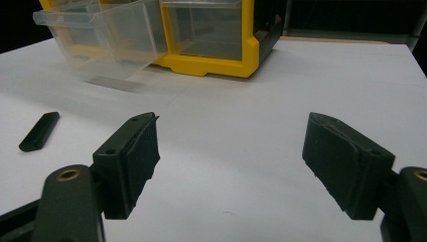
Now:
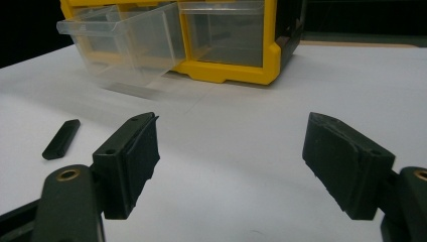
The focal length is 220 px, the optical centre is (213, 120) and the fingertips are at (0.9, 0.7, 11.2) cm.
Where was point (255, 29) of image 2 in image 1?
[236, 24]
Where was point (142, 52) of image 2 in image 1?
[123, 46]
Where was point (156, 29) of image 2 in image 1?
[137, 22]
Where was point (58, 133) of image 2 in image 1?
[36, 125]
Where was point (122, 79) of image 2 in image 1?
[103, 72]
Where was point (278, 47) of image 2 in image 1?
[256, 41]
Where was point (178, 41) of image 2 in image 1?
[160, 35]
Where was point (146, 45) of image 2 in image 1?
[128, 38]
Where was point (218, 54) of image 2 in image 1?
[200, 48]
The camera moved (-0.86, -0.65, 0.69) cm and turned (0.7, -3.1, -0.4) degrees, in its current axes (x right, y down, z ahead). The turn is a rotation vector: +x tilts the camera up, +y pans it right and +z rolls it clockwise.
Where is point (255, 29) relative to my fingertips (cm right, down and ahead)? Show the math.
Match in image 1: (236, 24)
Lens distortion: small
Without the rotation = (236, 24) rotated by (-0.7, 3.1, 0.4) degrees = (249, 27)
Shift in x = 249 - 255 = -6 px, too small to triangulate
Depth by eye ≈ 25.9 cm
Right of the camera = (x - centre x) * depth / focal length = (255 - 213) * 25.9 / 220 = 4.9 cm
Down from the camera = (y - centre y) * depth / focal length = (29 - 120) * 25.9 / 220 = -10.7 cm
Offset = (right, down, depth) - fingertips = (4.9, -10.7, 25.9) - (0.9, 0.7, 11.2) = (4.0, -11.4, 14.7) cm
Between the fingers? no
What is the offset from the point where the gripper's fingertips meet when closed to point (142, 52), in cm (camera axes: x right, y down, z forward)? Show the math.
Match in image 1: (123, 46)
Lens distortion: small
Without the rotation = (123, 46) rotated by (-0.7, 3.1, 0.4) degrees = (137, 50)
Shift in x = 137 - 142 = -5 px, too small to triangulate
Depth by eye ≈ 26.2 cm
Right of the camera = (x - centre x) * depth / focal length = (142 - 213) * 26.2 / 220 = -8.5 cm
Down from the camera = (y - centre y) * depth / focal length = (52 - 120) * 26.2 / 220 = -8.1 cm
Offset = (right, down, depth) - fingertips = (-8.5, -8.1, 26.2) - (0.9, 0.7, 11.2) = (-9.4, -8.8, 15.0) cm
Between the fingers? no
